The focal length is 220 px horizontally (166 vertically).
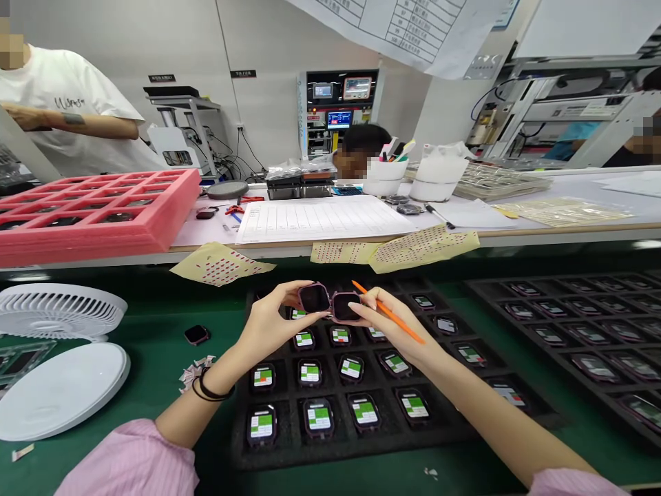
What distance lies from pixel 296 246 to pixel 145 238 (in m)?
0.219

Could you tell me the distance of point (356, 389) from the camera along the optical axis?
1.095 feet

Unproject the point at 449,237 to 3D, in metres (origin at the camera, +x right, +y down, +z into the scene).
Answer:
(0.198, -0.023, 0.412)

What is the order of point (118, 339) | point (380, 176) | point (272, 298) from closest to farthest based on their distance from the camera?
point (272, 298), point (118, 339), point (380, 176)

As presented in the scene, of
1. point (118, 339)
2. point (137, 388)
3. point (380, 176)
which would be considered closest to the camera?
point (137, 388)

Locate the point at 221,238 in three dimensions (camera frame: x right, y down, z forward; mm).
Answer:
(-188, -21, 356)

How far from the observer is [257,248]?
1.162 feet

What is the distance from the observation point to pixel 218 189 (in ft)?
1.808

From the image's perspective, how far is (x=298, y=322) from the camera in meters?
0.264

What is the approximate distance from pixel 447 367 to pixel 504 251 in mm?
1505

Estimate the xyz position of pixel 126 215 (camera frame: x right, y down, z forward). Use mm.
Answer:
(-296, -62, 276)

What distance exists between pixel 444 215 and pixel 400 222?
3.96 inches

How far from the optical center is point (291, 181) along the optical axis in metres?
0.519

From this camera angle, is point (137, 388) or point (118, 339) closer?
point (137, 388)

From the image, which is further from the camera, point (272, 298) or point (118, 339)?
point (118, 339)

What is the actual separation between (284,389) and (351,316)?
0.622 feet

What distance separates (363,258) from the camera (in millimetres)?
413

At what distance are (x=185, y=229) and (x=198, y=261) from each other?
0.088m

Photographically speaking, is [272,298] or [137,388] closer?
[272,298]

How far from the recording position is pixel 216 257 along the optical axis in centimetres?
36.1

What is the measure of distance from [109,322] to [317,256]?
1.270 feet

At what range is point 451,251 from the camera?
0.439 metres

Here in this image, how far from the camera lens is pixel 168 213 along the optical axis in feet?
1.055
